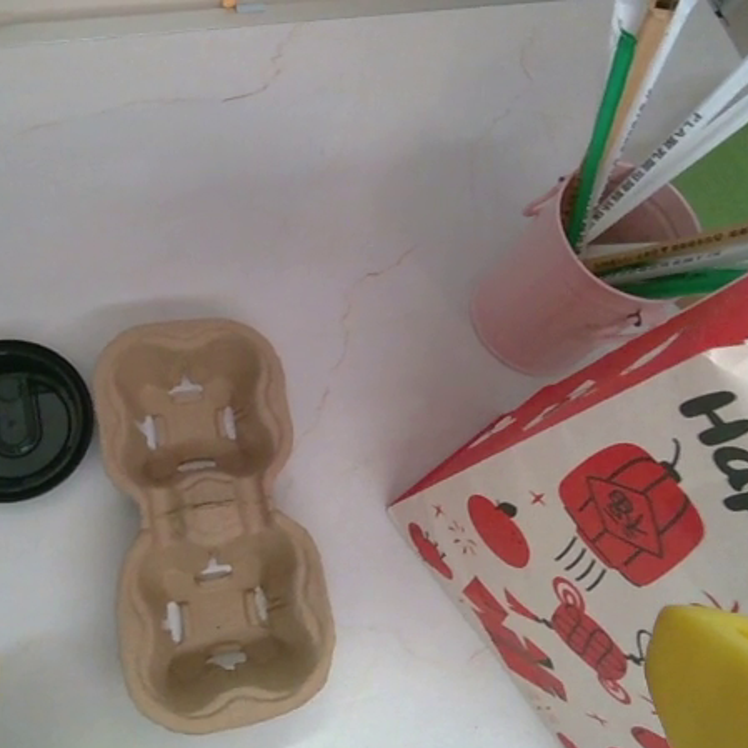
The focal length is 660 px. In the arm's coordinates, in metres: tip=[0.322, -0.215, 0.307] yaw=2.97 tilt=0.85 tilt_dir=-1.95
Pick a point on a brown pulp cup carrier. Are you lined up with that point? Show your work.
Brown pulp cup carrier: pixel (227, 633)
Going straight down, the gripper lands at: (200, 653)
Gap right in the picture: about 0.015 m
Gap up in the picture: about 0.010 m
Picture right, in the arm's axes = (cos(yaw), sin(yaw)) = (cos(2.97), sin(2.97)) = (-0.985, 0.171)
Picture up, in the arm's axes = (-sin(yaw), cos(yaw)) = (-0.171, -0.985)
Move = gap right * picture right + gap up * picture up = 0.015 * (-0.985, 0.171) + 0.010 * (-0.171, -0.985) = (-0.016, -0.007) m
Goal = tip + move = (0.322, -0.215) + (-0.016, -0.007) = (0.306, -0.222) m
Length of the move = sqrt((-0.016)^2 + (-0.007)^2) = 0.017 m
Lined up (within 0.02 m)? 0.017 < 0.02, so yes
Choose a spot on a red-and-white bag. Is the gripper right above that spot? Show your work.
Red-and-white bag: pixel (663, 478)
Going straight down, the gripper lands at: (200, 653)
Gap right in the picture: about 0.126 m
Gap up in the picture: about 0.047 m
Picture right, in the arm's axes = (cos(yaw), sin(yaw)) = (cos(2.97), sin(2.97)) = (-0.985, 0.171)
Picture up, in the arm's axes = (-sin(yaw), cos(yaw)) = (-0.171, -0.985)
Move = gap right * picture right + gap up * picture up = 0.126 * (-0.985, 0.171) + 0.047 * (-0.171, -0.985) = (-0.132, -0.025) m
Goal = tip + move = (0.322, -0.215) + (-0.132, -0.025) = (0.190, -0.240) m
Length of the move = sqrt((-0.132)^2 + (-0.025)^2) = 0.134 m
Lined up (within 0.02 m)? 0.134 >= 0.02, so no
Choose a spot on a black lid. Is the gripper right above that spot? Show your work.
Black lid: pixel (4, 412)
Going straight down, the gripper lands at: (200, 653)
Gap right in the picture: about -0.117 m
Gap up in the picture: about 0.127 m
Picture right, in the arm's axes = (cos(yaw), sin(yaw)) = (cos(2.97), sin(2.97)) = (-0.985, 0.171)
Picture up, in the arm's axes = (-sin(yaw), cos(yaw)) = (-0.171, -0.985)
Move = gap right * picture right + gap up * picture up = -0.117 * (-0.985, 0.171) + 0.127 * (-0.171, -0.985) = (0.094, -0.145) m
Goal = tip + move = (0.322, -0.215) + (0.094, -0.145) = (0.416, -0.360) m
Length of the move = sqrt(0.094^2 + (-0.145)^2) = 0.173 m
Lined up (within 0.02 m)? 0.173 >= 0.02, so no
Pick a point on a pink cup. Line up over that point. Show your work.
Pink cup: pixel (545, 312)
Going straight down, the gripper lands at: (200, 653)
Gap right in the picture: about 0.191 m
Gap up in the picture: about 0.189 m
Picture right, in the arm's axes = (cos(yaw), sin(yaw)) = (cos(2.97), sin(2.97)) = (-0.985, 0.171)
Picture up, in the arm's axes = (-sin(yaw), cos(yaw)) = (-0.171, -0.985)
Move = gap right * picture right + gap up * picture up = 0.191 * (-0.985, 0.171) + 0.189 * (-0.171, -0.985) = (-0.220, -0.154) m
Goal = tip + move = (0.322, -0.215) + (-0.220, -0.154) = (0.102, -0.369) m
Length of the move = sqrt((-0.220)^2 + (-0.154)^2) = 0.269 m
Lined up already (within 0.02 m)? 0.269 >= 0.02, so no
